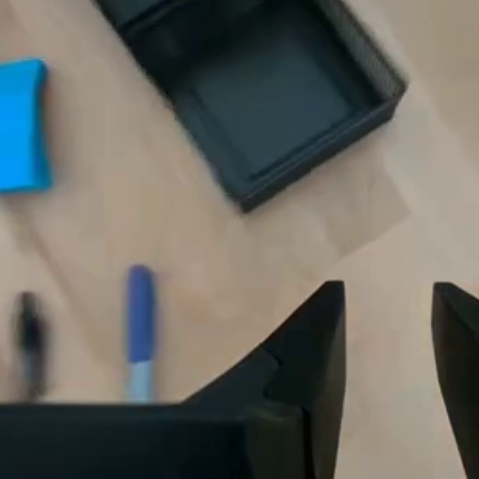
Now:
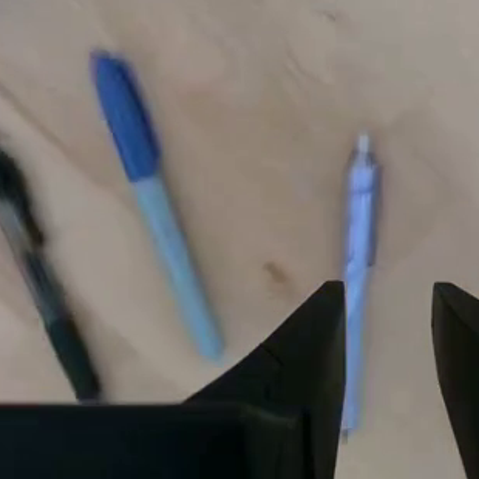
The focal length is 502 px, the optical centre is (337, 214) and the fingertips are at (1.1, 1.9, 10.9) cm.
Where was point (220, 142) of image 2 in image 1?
[203, 346]
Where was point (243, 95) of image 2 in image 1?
[229, 315]
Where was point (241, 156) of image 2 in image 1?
[216, 359]
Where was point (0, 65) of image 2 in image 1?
[63, 259]
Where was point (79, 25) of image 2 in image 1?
[127, 247]
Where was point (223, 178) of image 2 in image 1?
[198, 373]
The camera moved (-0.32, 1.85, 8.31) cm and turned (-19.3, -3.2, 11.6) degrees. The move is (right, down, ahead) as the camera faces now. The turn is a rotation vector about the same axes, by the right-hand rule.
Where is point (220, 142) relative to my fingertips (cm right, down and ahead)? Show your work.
Match in image 1: (203, 346)
Lens distortion: small
Corrected for the turn = (203, 346) rotated by (19.3, 3.2, -11.6) degrees = (248, 195)
Disparity in y = 195 - 142 = 53 px
Pixels from centre = 195 - 214 = -19 px
Depth = (focal length * move down - pixels from centre * move ahead) / disparity = (502 * 1.85 - (-19) * 8.31) / 53 = (928.7 - (-157.89)) / 53 = 1086.59 / 53 = 20.5 cm
Right of the camera = (x - centre x) * depth / focal length = (220 - 337) * 20.5 / 502 = -4.8 cm
Down from the camera = (y - centre y) * depth / focal length = (142 - 214) * 20.5 / 502 = -2.9 cm
Offset = (right, down, depth) - fingertips = (-4.8, -2.9, 20.5) - (1.1, 1.9, 10.9) = (-5.9, -4.8, 9.6) cm
Would closing now pinch that exact spot? no
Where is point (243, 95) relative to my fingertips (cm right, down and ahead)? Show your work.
Match in image 1: (229, 315)
Lens distortion: small
Corrected for the turn = (229, 315) rotated by (19.3, 3.2, -11.6) degrees = (265, 161)
Disparity in y = 161 - 95 = 66 px
Pixels from centre = 161 - 214 = -53 px
Depth = (focal length * move down - pixels from centre * move ahead) / disparity = (502 * 1.85 - (-53) * 8.31) / 66 = (928.7 - (-440.43)) / 66 = 1369.13 / 66 = 20.7 cm
Right of the camera = (x - centre x) * depth / focal length = (243 - 337) * 20.7 / 502 = -3.9 cm
Down from the camera = (y - centre y) * depth / focal length = (95 - 214) * 20.7 / 502 = -4.9 cm
Offset = (right, down, depth) - fingertips = (-3.9, -4.9, 20.7) - (1.1, 1.9, 10.9) = (-5.0, -6.8, 9.8) cm
Would closing now pinch that exact spot? no
